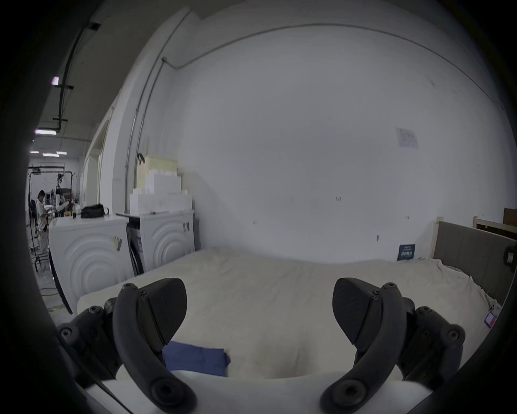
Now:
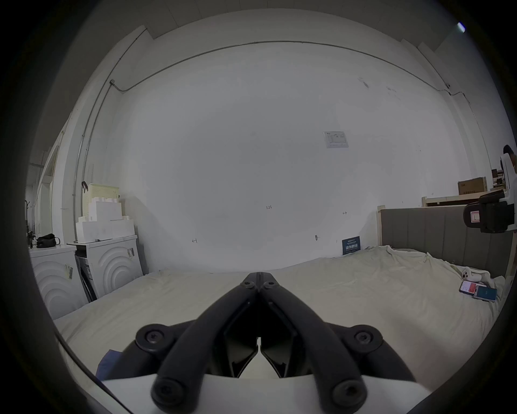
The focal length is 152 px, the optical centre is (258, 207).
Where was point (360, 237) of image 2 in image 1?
[416, 245]
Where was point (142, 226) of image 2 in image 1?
[200, 201]
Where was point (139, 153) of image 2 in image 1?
[201, 129]
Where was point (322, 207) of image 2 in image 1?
[388, 208]
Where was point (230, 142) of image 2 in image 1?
[302, 126]
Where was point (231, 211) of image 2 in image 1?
[299, 197]
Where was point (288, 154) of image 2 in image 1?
[362, 147]
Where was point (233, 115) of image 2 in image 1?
[305, 98]
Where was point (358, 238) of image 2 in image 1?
[413, 246]
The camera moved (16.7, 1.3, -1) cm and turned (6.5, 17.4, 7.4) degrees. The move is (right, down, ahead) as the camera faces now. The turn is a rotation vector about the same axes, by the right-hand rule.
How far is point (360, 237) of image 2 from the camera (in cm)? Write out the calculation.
In image 1: (416, 245)
Lens distortion: too large to triangulate
Depth by eye ≈ 109.5 cm
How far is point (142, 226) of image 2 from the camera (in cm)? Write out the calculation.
In image 1: (200, 201)
Lens distortion: too large to triangulate
Depth by eye ≈ 122.4 cm
